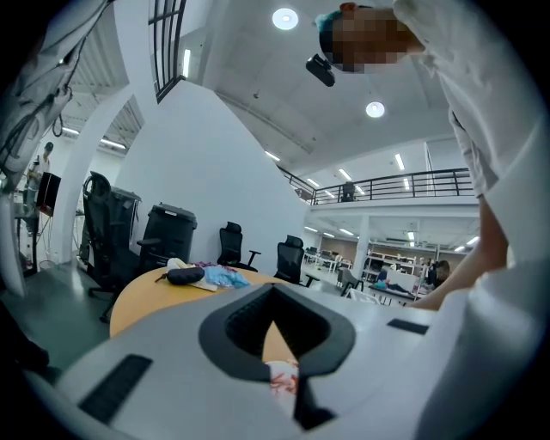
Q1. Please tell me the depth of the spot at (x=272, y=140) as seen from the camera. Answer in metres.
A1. 5.031 metres.

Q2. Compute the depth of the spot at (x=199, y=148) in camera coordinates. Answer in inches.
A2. Somewhere near 73.1 inches.

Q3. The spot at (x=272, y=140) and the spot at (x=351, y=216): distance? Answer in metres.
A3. Straight line: 4.315 metres.

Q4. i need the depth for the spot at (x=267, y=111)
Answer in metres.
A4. Estimated at 4.012 metres.

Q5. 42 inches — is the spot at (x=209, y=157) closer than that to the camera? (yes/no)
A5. no

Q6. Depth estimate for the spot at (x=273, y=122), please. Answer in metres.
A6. Close to 4.379 metres.

